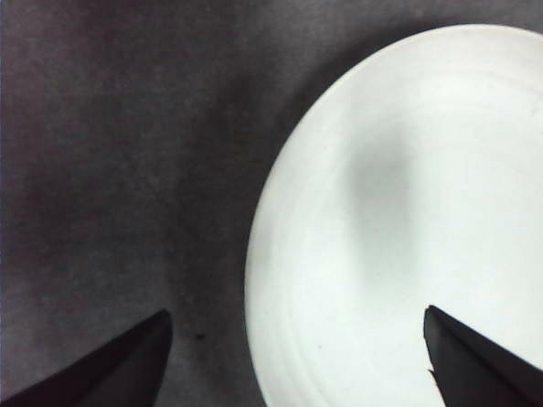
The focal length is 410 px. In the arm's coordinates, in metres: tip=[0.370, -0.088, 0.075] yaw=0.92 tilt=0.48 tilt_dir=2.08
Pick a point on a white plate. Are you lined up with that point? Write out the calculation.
White plate: pixel (427, 185)
Where the gripper would land: (283, 305)
Offset right in the picture ≈ 0.068 m
Offset up in the picture ≈ 0.049 m
Picture right, in the arm's axes = (cos(yaw), sin(yaw)) = (cos(0.92), sin(0.92)) = (0.606, 0.796)
Picture up, in the arm's axes = (-sin(yaw), cos(yaw)) = (-0.796, 0.606)
Move = offset right · picture right + offset up · picture up = 0.068 · (0.606, 0.796) + 0.049 · (-0.796, 0.606) = (0.002, 0.084) m
Goal = tip + move = (0.370, -0.088) + (0.002, 0.084) = (0.372, -0.004) m
Length of the move = √(0.002² + 0.084²) = 0.084 m
Lined up (within 0.02 m)? 0.084 ≥ 0.02, so no
